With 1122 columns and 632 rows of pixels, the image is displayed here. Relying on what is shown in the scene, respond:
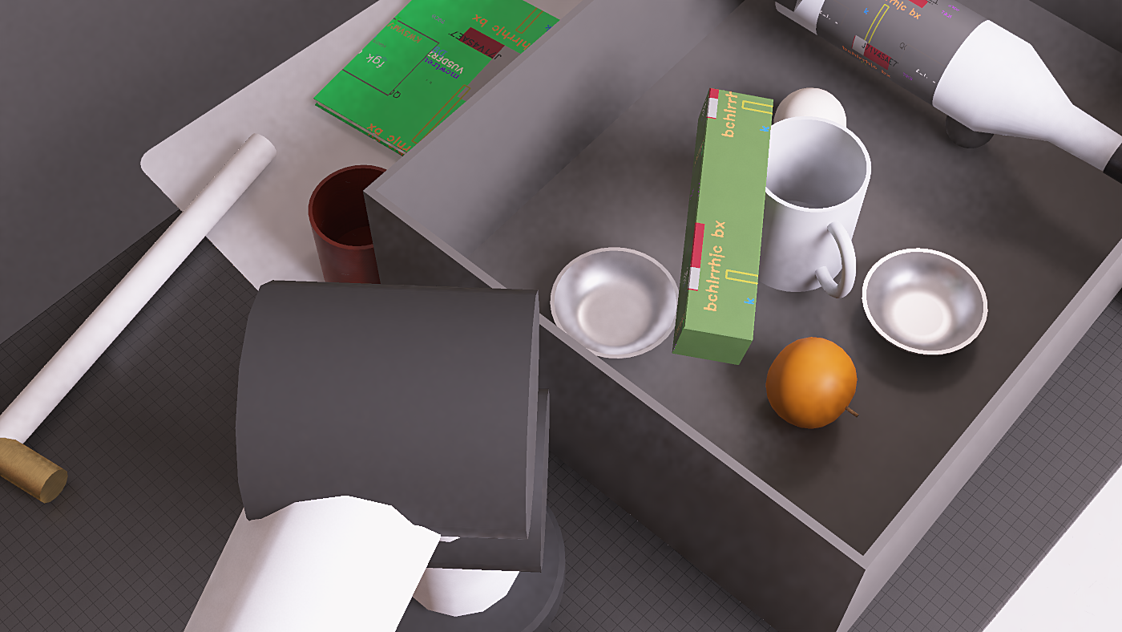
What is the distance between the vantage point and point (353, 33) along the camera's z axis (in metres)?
1.274

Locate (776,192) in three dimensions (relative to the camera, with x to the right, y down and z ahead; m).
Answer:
(0.167, -0.096, 1.164)

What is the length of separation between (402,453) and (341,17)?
3.731ft

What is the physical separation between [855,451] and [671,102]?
340 millimetres

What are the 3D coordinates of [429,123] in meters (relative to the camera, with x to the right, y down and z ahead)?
(-0.107, -0.155, 1.212)

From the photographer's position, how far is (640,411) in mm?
911

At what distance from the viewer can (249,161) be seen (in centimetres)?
117.4

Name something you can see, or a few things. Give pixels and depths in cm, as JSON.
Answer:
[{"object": "book", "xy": [429, 66], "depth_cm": 124.3}, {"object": "bowl", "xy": [615, 301], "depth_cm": 112.7}]

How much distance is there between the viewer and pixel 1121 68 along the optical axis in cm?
125.1

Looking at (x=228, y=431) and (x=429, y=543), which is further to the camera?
(x=228, y=431)

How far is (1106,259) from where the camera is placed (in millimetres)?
953

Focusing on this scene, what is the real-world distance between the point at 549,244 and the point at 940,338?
304mm

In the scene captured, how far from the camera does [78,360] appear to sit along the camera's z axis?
1084 mm

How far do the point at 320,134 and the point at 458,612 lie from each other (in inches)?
17.38

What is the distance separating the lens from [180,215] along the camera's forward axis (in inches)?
45.20

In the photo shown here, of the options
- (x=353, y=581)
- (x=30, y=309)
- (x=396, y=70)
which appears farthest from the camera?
(x=30, y=309)

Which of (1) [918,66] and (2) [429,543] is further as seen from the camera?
(1) [918,66]

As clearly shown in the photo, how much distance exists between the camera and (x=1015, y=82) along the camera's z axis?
1106 millimetres
